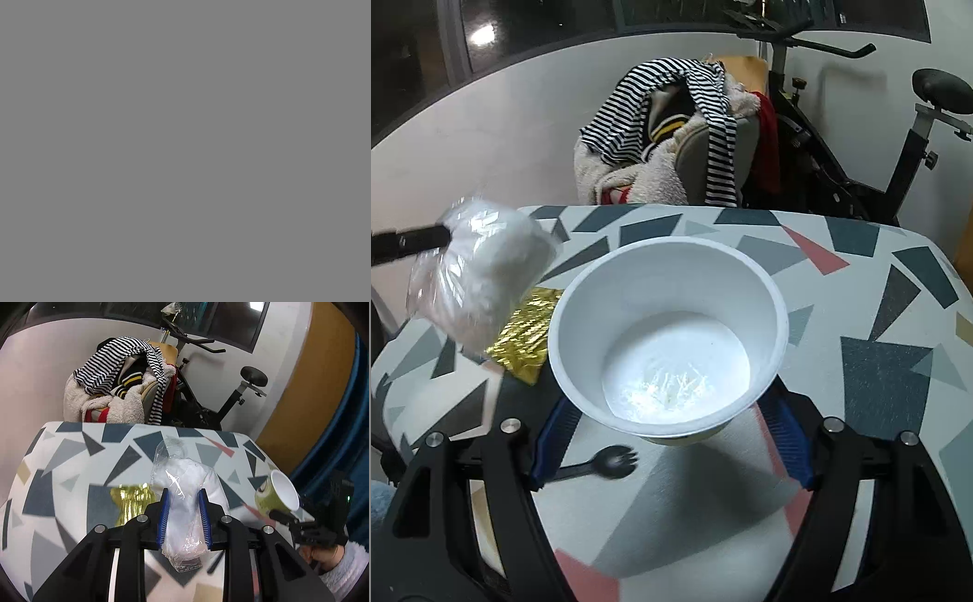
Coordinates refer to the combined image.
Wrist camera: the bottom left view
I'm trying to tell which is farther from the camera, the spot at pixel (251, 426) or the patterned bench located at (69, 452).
the spot at pixel (251, 426)
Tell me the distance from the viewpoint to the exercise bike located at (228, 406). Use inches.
roughly 37.4 in
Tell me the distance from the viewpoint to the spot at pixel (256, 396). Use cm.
roughly 103.0 cm
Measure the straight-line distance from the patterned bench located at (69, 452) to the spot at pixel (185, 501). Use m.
roughly 0.381 m
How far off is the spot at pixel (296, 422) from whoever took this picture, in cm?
roughly 52.5 cm
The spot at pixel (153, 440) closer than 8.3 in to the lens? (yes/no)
no
